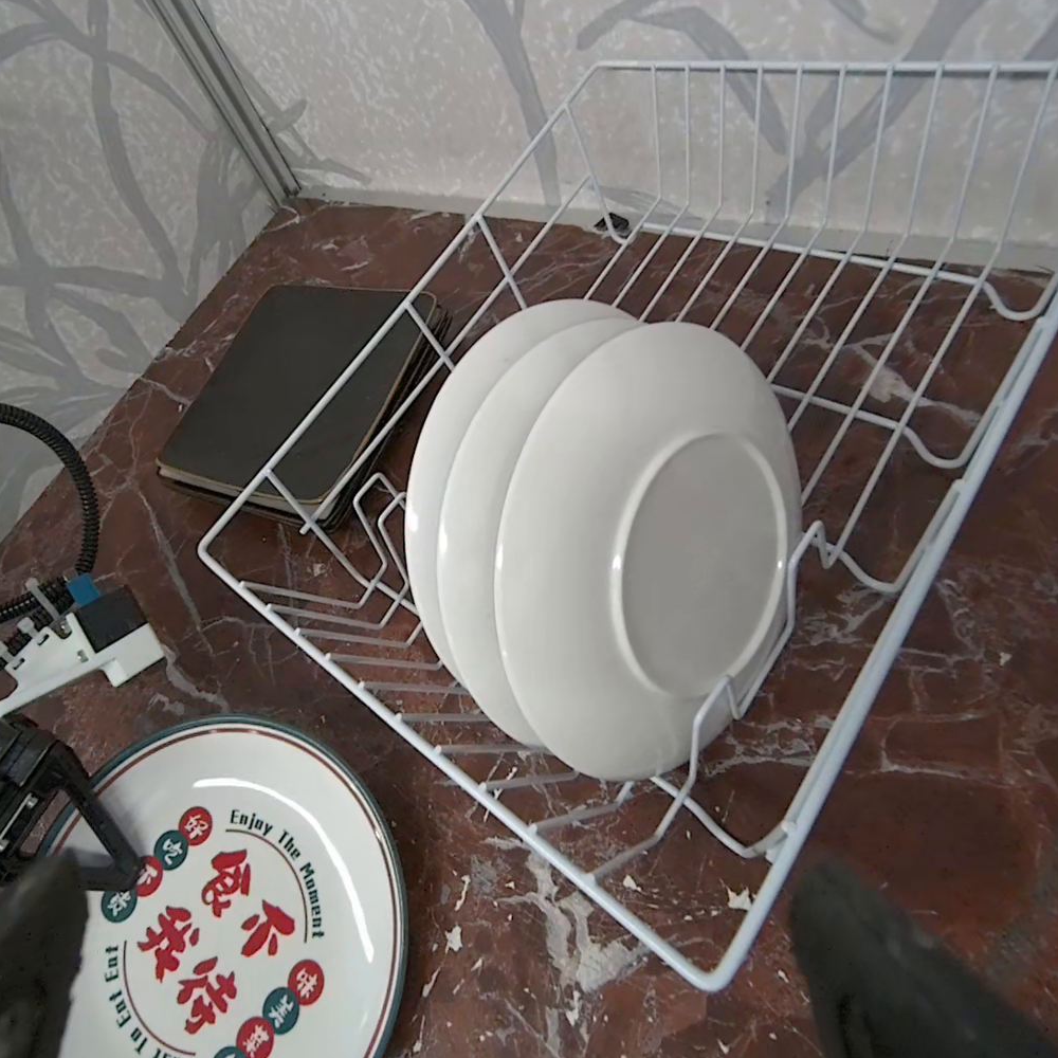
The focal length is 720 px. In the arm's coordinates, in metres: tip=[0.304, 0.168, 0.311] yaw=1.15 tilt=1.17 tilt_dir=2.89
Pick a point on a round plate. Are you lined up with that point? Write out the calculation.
Round plate: at (238, 981)
Going straight down, the gripper lands at: (684, 1024)
Offset right in the picture ≈ -0.222 m
Offset up in the picture ≈ 0.024 m
Picture right, in the arm's axes = (cos(yaw), sin(yaw)) = (cos(1.15), sin(1.15)) = (0.408, 0.913)
Picture up, in the arm's axes = (-sin(yaw), cos(yaw)) = (-0.913, 0.408)
Move = offset right × picture right + offset up × picture up = -0.222 × (0.408, 0.913) + 0.024 × (-0.913, 0.408) = (-0.112, -0.193) m
New position = tip + move = (0.304, 0.168) + (-0.112, -0.193) = (0.192, -0.025) m
Length of the move = √((-0.112)² + (-0.193)²) = 0.223 m
Lined up (within 0.02 m)? 0.223 ≥ 0.02, so no
